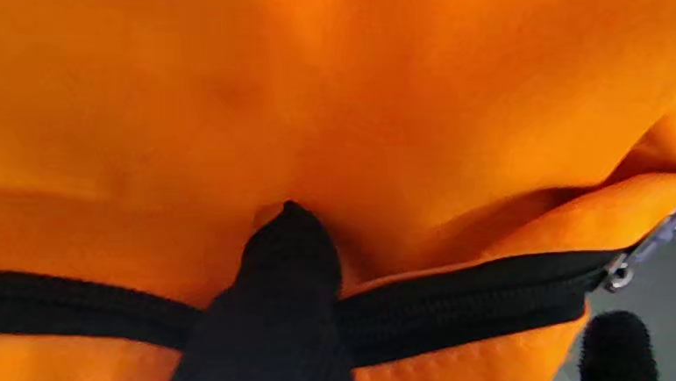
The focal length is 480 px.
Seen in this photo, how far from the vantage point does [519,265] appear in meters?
0.093

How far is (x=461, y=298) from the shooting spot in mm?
90

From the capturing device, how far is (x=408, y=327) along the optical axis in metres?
0.089

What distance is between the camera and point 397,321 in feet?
0.291

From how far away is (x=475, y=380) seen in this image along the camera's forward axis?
0.287ft
